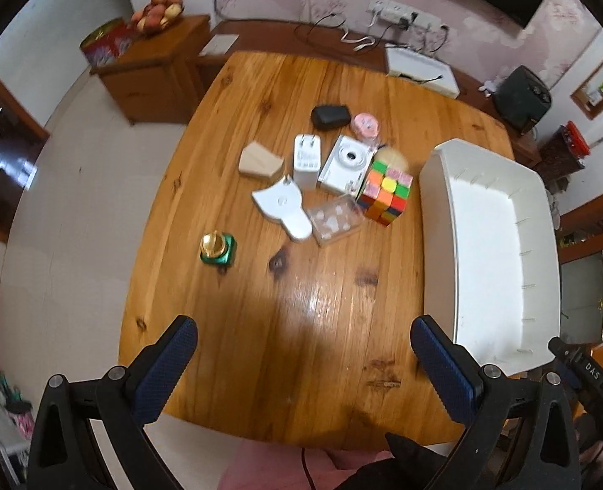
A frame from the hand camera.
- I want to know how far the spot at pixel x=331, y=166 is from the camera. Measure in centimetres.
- approx. 33.2 centimetres
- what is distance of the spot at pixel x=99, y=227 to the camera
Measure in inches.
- approx. 39.2 inches
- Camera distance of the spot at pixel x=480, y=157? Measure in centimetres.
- approx. 30.2 centimetres
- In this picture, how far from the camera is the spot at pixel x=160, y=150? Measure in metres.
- approx. 1.104 metres
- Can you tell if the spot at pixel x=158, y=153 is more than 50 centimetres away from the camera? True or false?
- true
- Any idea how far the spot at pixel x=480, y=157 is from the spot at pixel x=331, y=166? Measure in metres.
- approx. 0.235 metres
